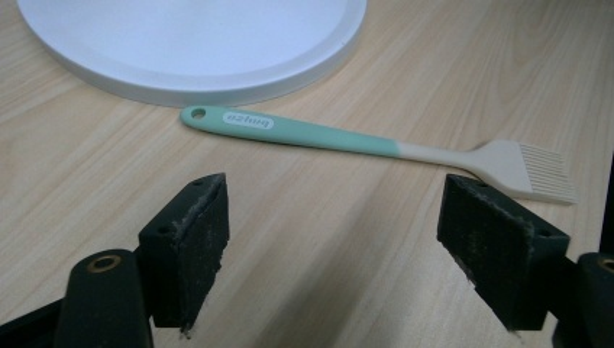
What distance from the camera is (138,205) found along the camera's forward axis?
13.4 cm

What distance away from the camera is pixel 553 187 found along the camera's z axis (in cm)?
16.2

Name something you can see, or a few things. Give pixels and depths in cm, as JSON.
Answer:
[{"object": "green-handled pastry brush", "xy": [326, 137], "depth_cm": 15.6}]

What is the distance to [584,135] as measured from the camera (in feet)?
0.619

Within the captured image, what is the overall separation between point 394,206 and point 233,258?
7.7 centimetres

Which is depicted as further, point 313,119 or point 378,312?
point 313,119

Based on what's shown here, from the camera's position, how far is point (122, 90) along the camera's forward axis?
15.5 cm

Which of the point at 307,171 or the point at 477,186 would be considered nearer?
the point at 477,186

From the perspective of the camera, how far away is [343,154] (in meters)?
0.160

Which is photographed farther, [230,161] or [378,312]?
[230,161]

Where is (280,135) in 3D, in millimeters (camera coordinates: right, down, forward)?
(-13, -19, 153)

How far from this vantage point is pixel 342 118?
171mm

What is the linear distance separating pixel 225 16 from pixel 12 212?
0.463ft

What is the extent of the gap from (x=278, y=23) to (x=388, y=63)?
7.2 cm

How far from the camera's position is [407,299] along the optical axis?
130mm

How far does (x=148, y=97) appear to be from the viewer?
0.156 meters

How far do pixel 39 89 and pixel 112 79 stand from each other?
0.039m

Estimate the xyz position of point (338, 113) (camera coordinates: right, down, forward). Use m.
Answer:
(0.017, -0.033, 0.172)
